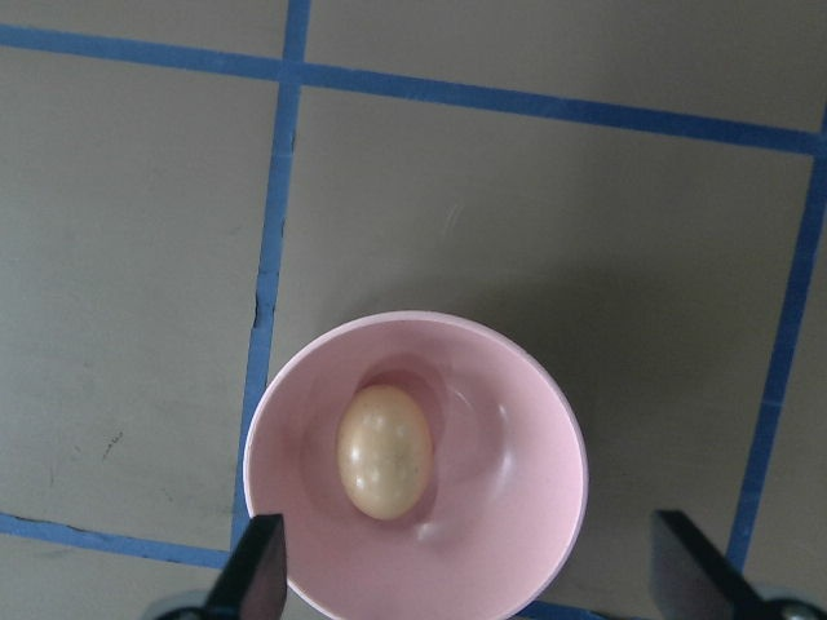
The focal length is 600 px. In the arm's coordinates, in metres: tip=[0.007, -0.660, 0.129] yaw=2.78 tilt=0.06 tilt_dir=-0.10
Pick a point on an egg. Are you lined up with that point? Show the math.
Egg: pixel (383, 442)
Where the gripper would land: (459, 404)
Error right in the image ≈ -0.033 m
Error up in the image ≈ -0.009 m
Image right, in the arm's axes = (cos(yaw), sin(yaw)) = (cos(2.78), sin(2.78)) = (-0.935, 0.354)
Image up, in the arm's axes = (-sin(yaw), cos(yaw)) = (-0.354, -0.935)
Move = error right * image right + error up * image up = -0.033 * (-0.935, 0.354) + (-0.009) * (-0.354, -0.935) = (0.034, -0.003) m
Goal = tip + move = (0.007, -0.660) + (0.034, -0.003) = (0.041, -0.663) m
Length of the move = sqrt(0.034^2 + (-0.003)^2) = 0.034 m
Lined up (within 0.02 m)? 0.034 >= 0.02, so no
